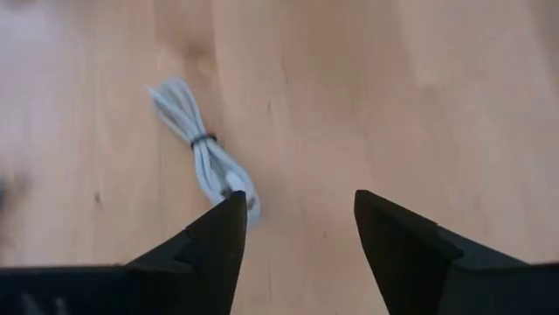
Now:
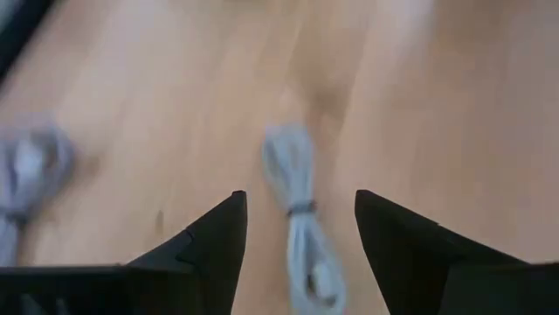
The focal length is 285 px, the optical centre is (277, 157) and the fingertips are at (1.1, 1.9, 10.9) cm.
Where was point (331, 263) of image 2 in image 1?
[238, 169]
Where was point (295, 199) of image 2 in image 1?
[193, 135]
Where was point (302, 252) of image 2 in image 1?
[209, 166]
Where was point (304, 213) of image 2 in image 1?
[202, 139]
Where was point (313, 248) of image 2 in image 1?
[219, 161]
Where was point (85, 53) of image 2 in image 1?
out of view
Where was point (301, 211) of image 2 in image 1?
[200, 139]
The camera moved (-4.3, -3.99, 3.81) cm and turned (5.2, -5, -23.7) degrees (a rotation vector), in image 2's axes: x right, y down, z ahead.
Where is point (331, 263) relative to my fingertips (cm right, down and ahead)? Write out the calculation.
Same point in image 1: (238, 169)
Lens distortion: small
Corrected for the turn = (238, 169) rotated by (-5.2, 5, 23.7) degrees = (255, 183)
Shift in y = 183 - 263 = -80 px
Pixels from centre = 183 - 157 = 26 px
Depth = (focal length * move down - pixels from centre * move ahead) / shift = (285 * (-3.99) - 26 * 3.81) / (-80) = (-1137.15 - 99.06) / (-80) = -1236.21 / (-80) = 15.5 cm
Right of the camera = (x - centre x) * depth / focal length = (331 - 277) * 15.5 / 285 = 2.9 cm
Down from the camera = (y - centre y) * depth / focal length = (263 - 157) * 15.5 / 285 = 5.8 cm
From the fingertips = (right, down, depth) - fingertips = (2.9, 5.8, 15.5) - (1.1, 1.9, 10.9) = (1.8, 3.9, 4.6) cm
Would the fingertips close on that exact spot? no
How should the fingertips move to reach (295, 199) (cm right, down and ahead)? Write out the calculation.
Same point in image 1: (193, 135)
Lens distortion: small
Corrected for the turn = (193, 135) rotated by (-5.2, 5, 23.7) degrees = (229, 134)
Shift in x = 229 - 295 = -66 px
Pixels from centre = 229 - 277 = -48 px
Depth = (focal length * move right - pixels from centre * move ahead) / shift = (285 * (-4.3) - (-48) * 3.81) / (-66) = (-1225.5 - (-182.88)) / (-66) = -1042.62 / (-66) = 15.8 cm
Right of the camera = (x - centre x) * depth / focal length = (295 - 277) * 15.8 / 285 = 1.0 cm
Down from the camera = (y - centre y) * depth / focal length = (199 - 157) * 15.8 / 285 = 2.3 cm
From the fingertips = (right, down, depth) - fingertips = (1.0, 2.3, 15.8) - (1.1, 1.9, 10.9) = (-0.1, 0.4, 4.9) cm
Would the fingertips close on that exact spot? no
